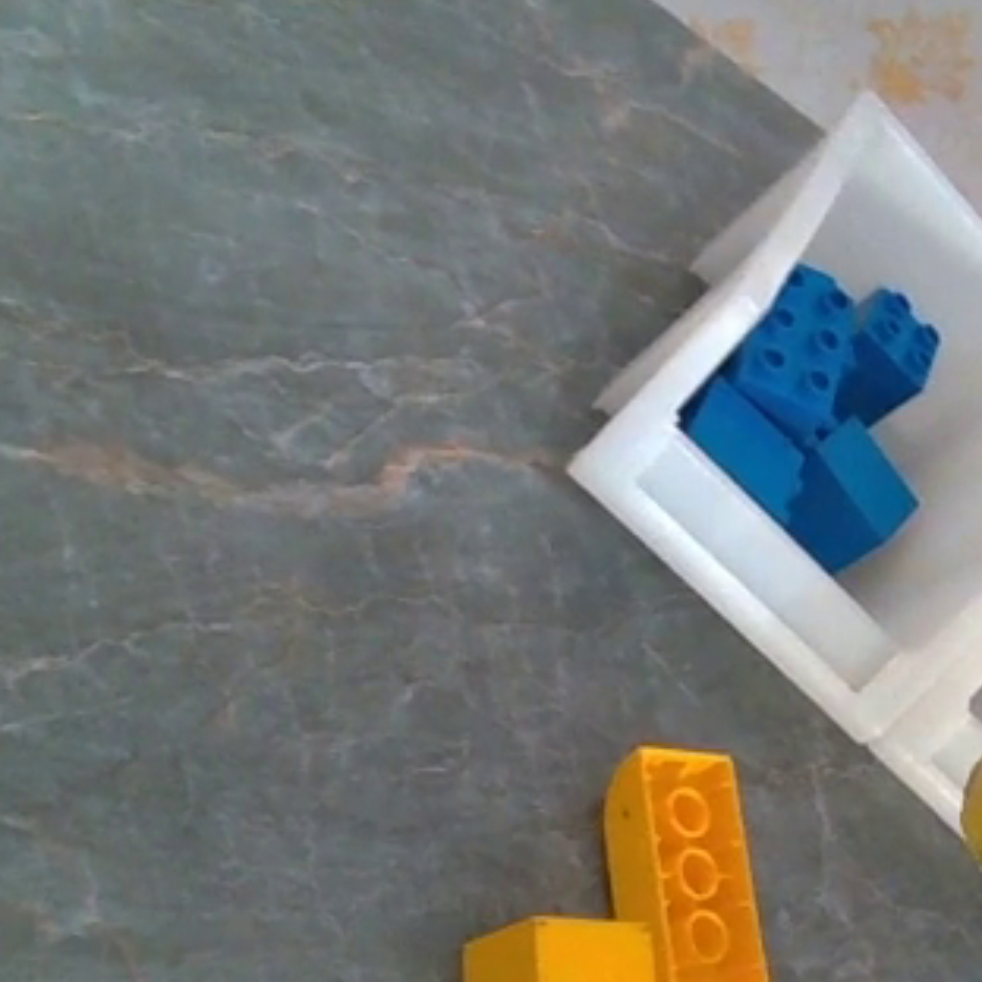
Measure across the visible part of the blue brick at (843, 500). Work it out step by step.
Real span ~ 3.6 cm
Edges: (808, 453), (876, 544)
Span in pixels = sqrt((876 - 808)**2 + (544 - 453)**2) = 114 px
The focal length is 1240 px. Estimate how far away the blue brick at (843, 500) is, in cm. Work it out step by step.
Distance from the camera = focal length * real span / span in pixels = 1240 * 3.6 / 114 = 39.2 cm
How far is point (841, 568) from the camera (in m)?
0.433
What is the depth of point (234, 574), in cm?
28.7
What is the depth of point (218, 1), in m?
0.350
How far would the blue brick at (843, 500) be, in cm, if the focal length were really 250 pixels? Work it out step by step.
Distance from the camera = focal length * real span / span in pixels = 250 * 3.6 / 114 = 7.9 cm
